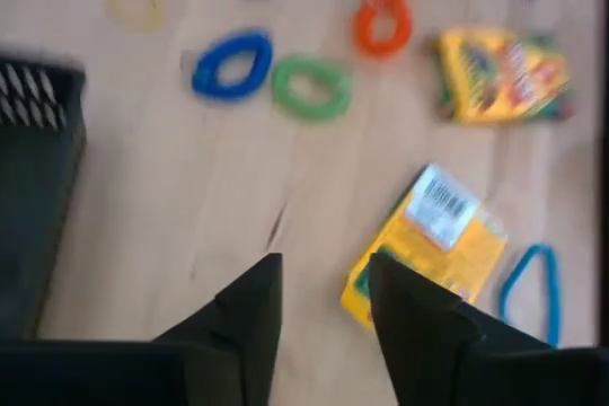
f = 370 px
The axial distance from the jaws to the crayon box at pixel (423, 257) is 10.0 centimeters.
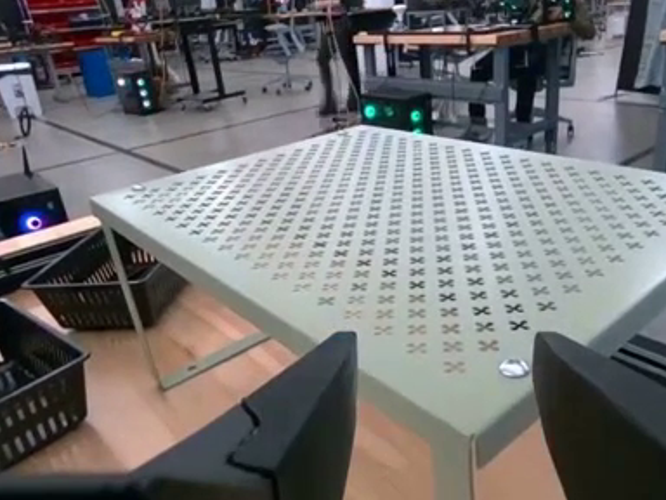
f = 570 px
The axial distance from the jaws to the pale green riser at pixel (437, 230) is 16.0 centimeters.
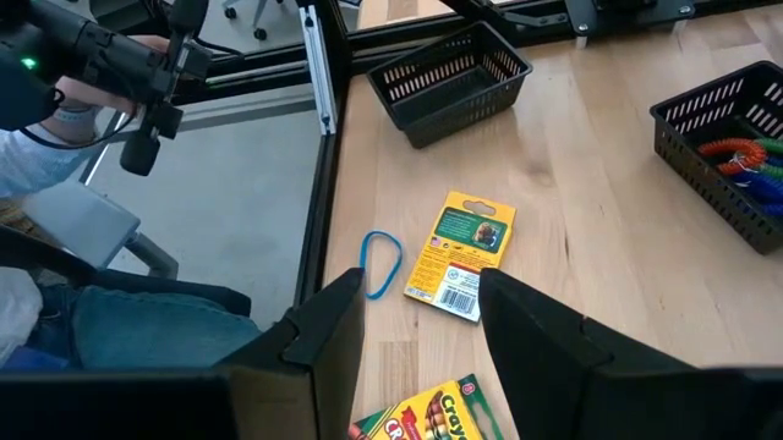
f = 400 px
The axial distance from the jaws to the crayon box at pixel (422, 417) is 13.7 centimeters.
